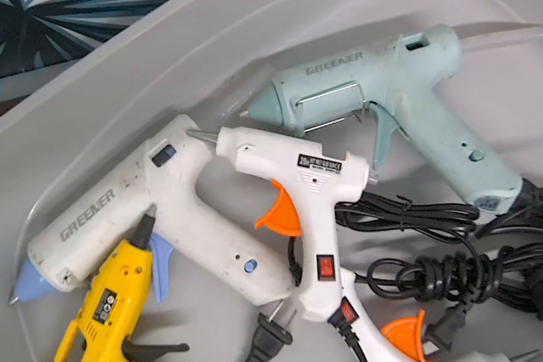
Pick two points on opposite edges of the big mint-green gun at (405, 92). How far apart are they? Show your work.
Real span ≈ 11.0 cm
Edges: (375, 168), (431, 27)
Apparent span = √((431 - 375)² + (168 - 27)²) = 152 px
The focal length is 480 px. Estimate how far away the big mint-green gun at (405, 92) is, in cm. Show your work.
Distance = focal length × real span / apparent span = 480 × 11.0 / 152 = 34.7 cm
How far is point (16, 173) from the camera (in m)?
0.313
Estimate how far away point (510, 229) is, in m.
0.330
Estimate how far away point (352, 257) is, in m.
0.341
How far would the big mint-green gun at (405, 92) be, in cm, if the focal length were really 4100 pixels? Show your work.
Distance = focal length × real span / apparent span = 4100 × 11.0 / 152 = 296.7 cm
